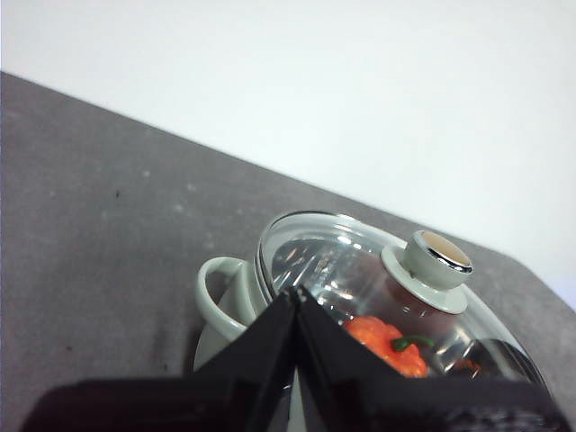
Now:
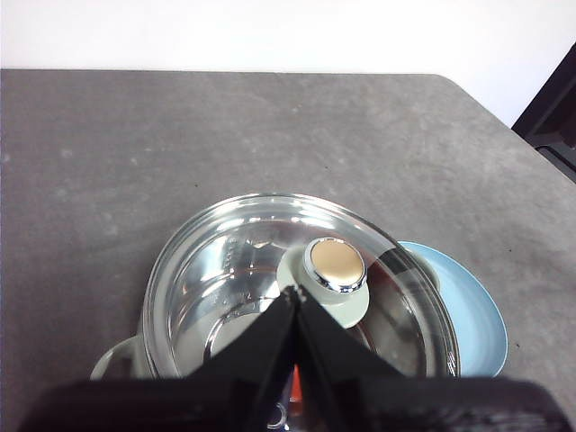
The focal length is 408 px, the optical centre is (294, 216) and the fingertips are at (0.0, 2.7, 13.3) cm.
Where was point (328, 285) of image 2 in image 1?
[438, 257]
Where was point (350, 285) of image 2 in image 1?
[456, 265]
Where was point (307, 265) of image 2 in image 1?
[420, 242]
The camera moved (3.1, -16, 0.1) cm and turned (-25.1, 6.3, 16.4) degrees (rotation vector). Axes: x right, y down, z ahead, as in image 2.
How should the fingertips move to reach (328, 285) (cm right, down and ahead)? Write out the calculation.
In image 1: (438, 257)
Lens distortion: small
Corrected for the turn = (438, 257) rotated by (25.1, -6.3, -16.4) degrees = (377, 38)
Shift in y = 38 − 285 = -247 px
Pixels from centre = 38 − 216 = -178 px
Depth = (focal length × move down − pixels from centre × move ahead) / shift = (408 × (-16) − (-178) × 0.1) / (-247) = (-6528 − (-17.8)) / (-247) = -6510.2 / (-247) = 26.4 cm
Right of the camera = (x − centre x) × depth / focal length = (328 − 294) × 26.4 / 408 = 2.2 cm
Down from the camera = (y − centre y) × depth / focal length = (285 − 216) × 26.4 / 408 = 4.5 cm
From the fingertips = (right, down, depth) − fingertips = (2.2, 4.5, 26.4) − (0.0, 2.7, 13.3) = (2.2, 1.8, 13.1) cm
Between the fingers? no
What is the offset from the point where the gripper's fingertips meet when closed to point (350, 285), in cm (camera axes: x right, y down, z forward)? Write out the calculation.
In image 1: (456, 265)
Lens distortion: small
Corrected for the turn = (456, 265) rotated by (25.1, -6.3, -16.4) degrees = (396, 41)
Shift in y = 41 − 285 = -244 px
Pixels from centre = 41 − 216 = -175 px
Depth = (focal length × move down − pixels from centre × move ahead) / shift = (408 × (-16) − (-175) × 0.1) / (-244) = (-6528 − (-17.5)) / (-244) = -6510.5 / (-244) = 26.7 cm
Right of the camera = (x − centre x) × depth / focal length = (350 − 294) × 26.7 / 408 = 3.7 cm
Down from the camera = (y − centre y) × depth / focal length = (285 − 216) × 26.7 / 408 = 4.5 cm
From the fingertips = (right, down, depth) − fingertips = (3.7, 4.5, 26.7) − (0.0, 2.7, 13.3) = (3.7, 1.8, 13.4) cm
Between the fingers? no
